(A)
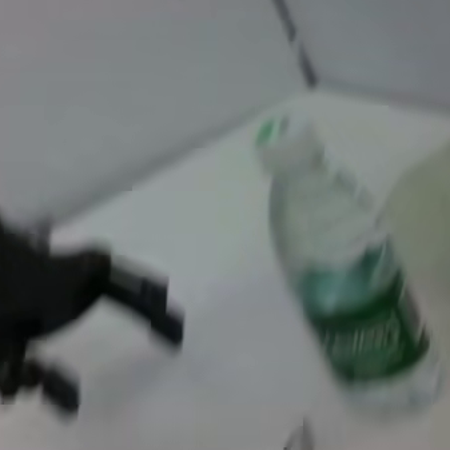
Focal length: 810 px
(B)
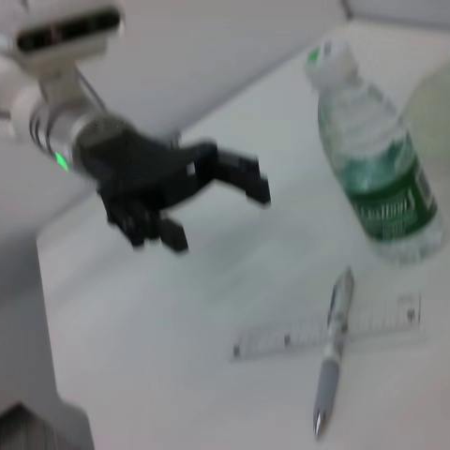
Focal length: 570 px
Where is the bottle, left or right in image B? right
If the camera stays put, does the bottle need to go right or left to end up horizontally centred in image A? left
